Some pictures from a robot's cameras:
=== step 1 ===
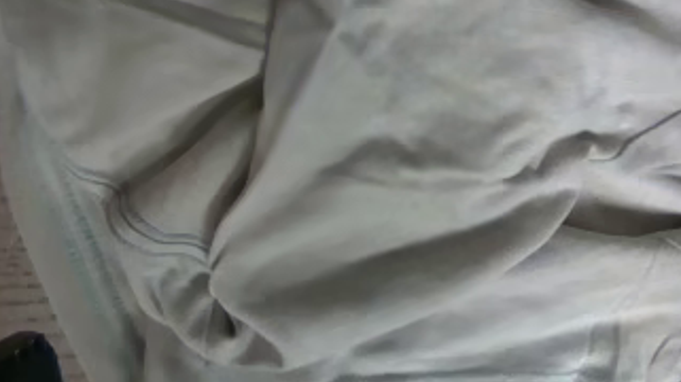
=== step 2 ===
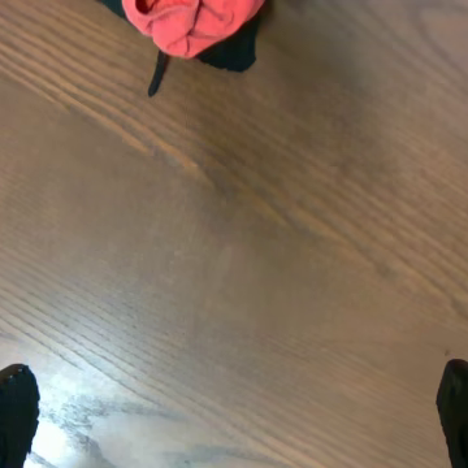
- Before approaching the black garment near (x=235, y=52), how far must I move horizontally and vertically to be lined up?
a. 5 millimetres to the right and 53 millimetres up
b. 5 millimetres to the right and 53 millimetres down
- a
